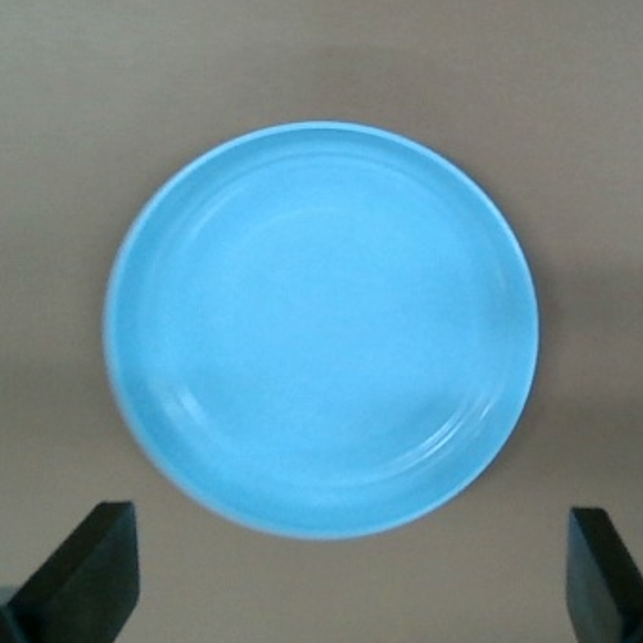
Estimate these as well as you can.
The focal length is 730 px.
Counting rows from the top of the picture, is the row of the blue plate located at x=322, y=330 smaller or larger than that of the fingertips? The row number is smaller for the blue plate located at x=322, y=330.
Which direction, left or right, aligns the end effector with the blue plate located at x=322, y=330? Easy: left.
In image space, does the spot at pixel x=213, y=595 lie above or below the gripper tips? The spot at pixel x=213, y=595 appears below the gripper tips in the image.
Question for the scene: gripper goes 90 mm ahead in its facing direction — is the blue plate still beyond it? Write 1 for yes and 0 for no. 1
